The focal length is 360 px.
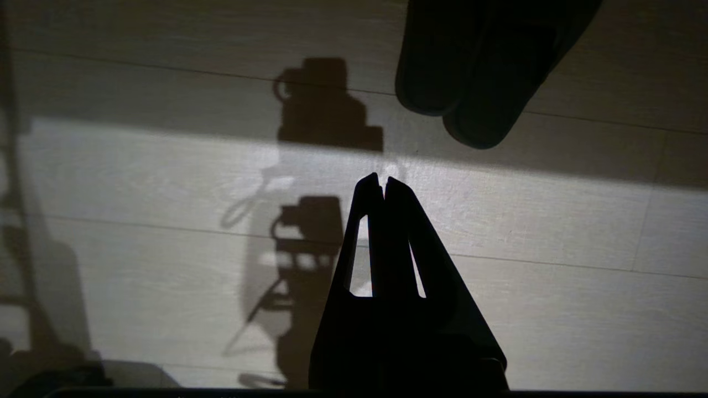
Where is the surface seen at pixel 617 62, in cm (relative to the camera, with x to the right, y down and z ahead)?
(33.5, -17.5, 44.9)

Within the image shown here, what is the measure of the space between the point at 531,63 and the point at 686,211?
0.311m

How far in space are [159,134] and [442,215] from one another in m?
0.373

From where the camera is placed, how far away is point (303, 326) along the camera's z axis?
19.23 inches

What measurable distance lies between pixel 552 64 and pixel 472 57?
9.6 centimetres

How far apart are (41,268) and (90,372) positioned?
156 millimetres

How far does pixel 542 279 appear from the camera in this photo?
1.616 feet

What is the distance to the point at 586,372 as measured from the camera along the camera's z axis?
521 millimetres

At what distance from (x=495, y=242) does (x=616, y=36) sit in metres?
0.301

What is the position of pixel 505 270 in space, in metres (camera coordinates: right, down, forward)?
(0.208, 0.097, 0.488)

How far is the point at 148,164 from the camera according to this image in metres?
0.442

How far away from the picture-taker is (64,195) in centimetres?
44.3

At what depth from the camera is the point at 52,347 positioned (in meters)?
0.475

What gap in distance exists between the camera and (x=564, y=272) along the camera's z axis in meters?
0.493

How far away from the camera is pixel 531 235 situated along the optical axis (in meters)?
0.481

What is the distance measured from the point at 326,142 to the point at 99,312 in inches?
14.84

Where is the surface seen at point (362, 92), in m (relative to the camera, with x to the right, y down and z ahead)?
(0.009, -0.133, 0.440)

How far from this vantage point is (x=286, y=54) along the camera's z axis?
0.429 m
